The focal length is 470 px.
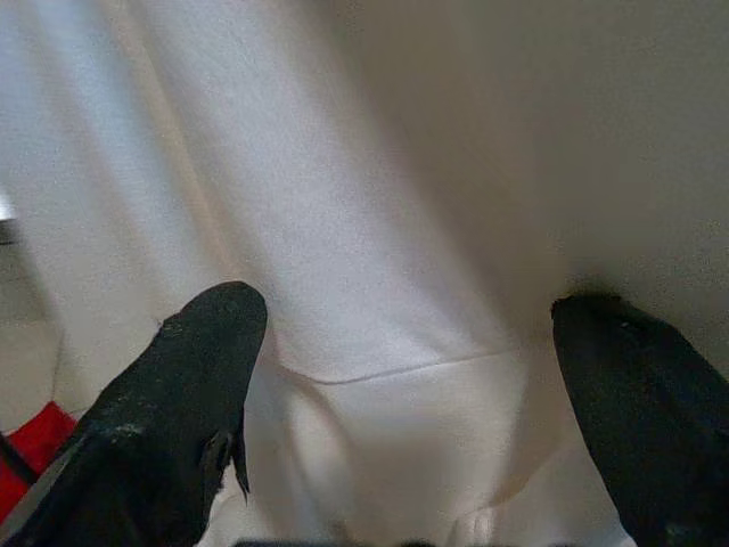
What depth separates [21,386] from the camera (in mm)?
908

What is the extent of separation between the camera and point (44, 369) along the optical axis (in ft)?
3.065

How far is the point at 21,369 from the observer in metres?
0.932

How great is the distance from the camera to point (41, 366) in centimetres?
93.7

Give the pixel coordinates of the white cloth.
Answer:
(387, 285)
